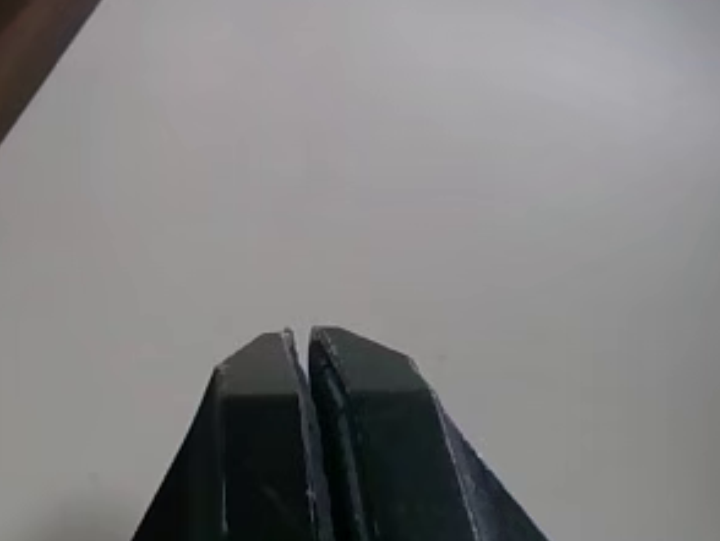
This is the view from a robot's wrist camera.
[INFO] the point at (x=449, y=534) depth from viewpoint: 67 mm
[INFO] larger camera distance the point at (x=74, y=33) or the point at (x=427, y=527): the point at (x=74, y=33)
[INFO] distance the point at (x=55, y=113) to the point at (x=427, y=527): 142 mm
[INFO] the point at (x=402, y=167) or the point at (x=358, y=515) farther away: the point at (x=402, y=167)
[INFO] the point at (x=402, y=167) → the point at (x=449, y=534) length: 126 mm
